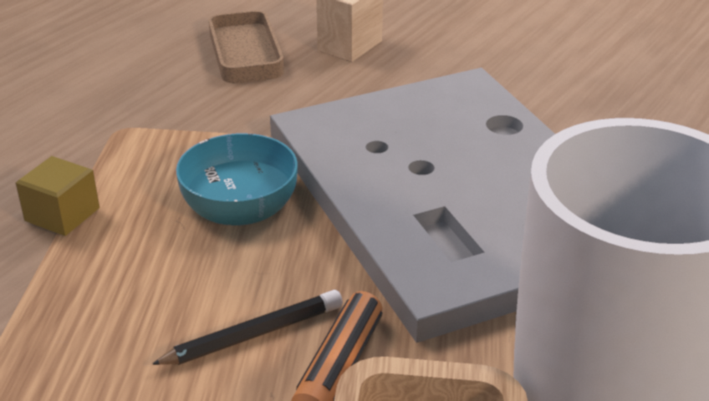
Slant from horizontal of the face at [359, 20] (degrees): 90°
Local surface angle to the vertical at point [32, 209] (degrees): 0°
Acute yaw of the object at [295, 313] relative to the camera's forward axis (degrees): 62°
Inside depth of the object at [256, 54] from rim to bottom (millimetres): 9 mm
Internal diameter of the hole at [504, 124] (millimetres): 20 mm
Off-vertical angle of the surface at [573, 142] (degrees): 0°
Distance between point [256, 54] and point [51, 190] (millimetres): 201 mm
